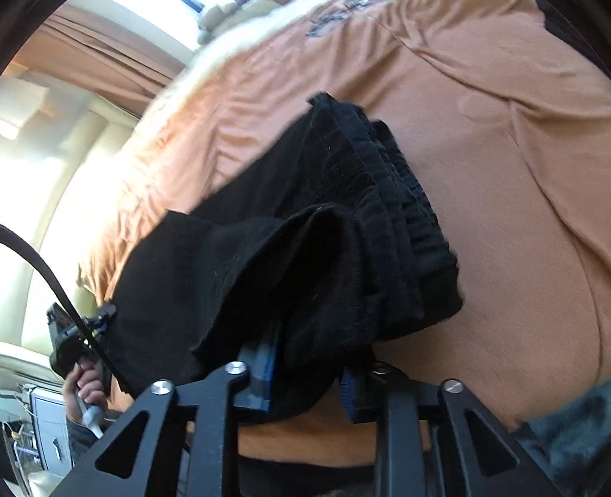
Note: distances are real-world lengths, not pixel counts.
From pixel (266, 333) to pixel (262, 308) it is 0.011 m.
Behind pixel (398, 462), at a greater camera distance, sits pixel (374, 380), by 0.031 m.
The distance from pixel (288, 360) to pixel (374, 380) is 0.032 m.
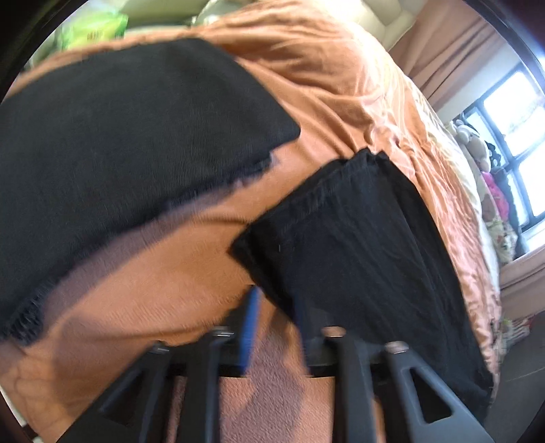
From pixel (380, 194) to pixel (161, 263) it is 0.222 m.
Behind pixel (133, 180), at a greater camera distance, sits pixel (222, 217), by 0.052 m.
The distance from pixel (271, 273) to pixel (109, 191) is 0.097 m.
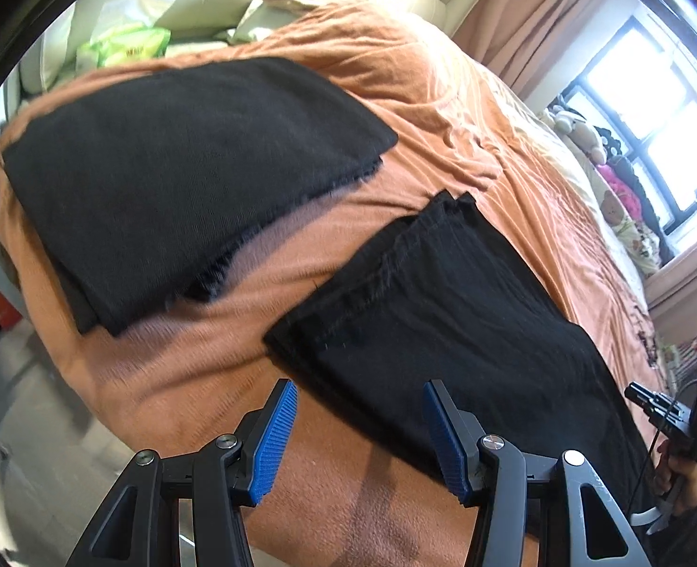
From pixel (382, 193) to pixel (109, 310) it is 0.227 m.
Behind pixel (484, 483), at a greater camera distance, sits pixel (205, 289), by 0.061 m.
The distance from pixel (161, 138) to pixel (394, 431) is 0.195 m.
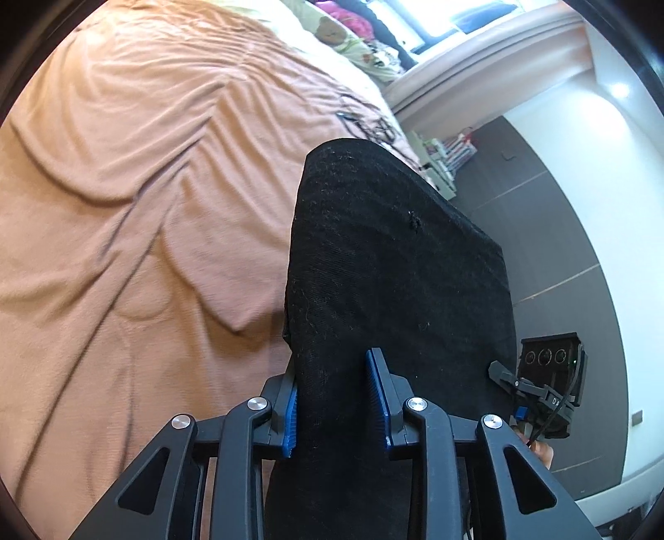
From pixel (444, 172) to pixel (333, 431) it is 1.651 m.
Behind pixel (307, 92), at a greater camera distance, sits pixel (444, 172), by 0.961 m.
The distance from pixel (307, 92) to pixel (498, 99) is 1.566 m.
